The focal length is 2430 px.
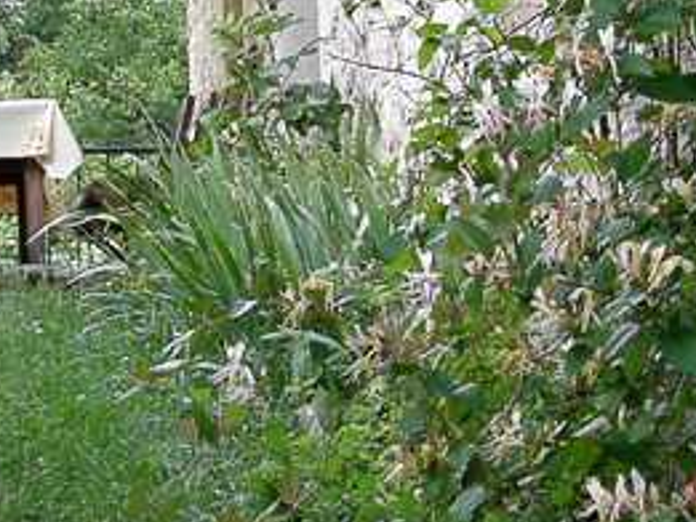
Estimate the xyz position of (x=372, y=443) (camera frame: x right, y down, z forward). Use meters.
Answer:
(0.03, 0.24, 3.25)

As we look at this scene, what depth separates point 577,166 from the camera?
79.0 inches

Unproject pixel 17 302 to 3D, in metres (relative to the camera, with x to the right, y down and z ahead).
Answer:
(-1.08, 0.14, 7.87)

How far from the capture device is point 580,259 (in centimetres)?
184

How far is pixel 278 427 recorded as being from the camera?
3980mm

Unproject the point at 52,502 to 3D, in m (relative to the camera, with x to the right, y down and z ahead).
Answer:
(-0.53, 0.43, 4.32)

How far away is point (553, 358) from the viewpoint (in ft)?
6.18

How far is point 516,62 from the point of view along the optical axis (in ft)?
7.45

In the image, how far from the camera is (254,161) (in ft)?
19.8

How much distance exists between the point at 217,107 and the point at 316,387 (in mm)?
3311

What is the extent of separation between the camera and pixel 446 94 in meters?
2.64

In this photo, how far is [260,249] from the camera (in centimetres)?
505

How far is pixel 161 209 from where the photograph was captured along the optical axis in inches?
256

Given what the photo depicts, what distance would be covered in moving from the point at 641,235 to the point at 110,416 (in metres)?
3.30

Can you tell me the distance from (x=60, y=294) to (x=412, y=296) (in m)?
5.59
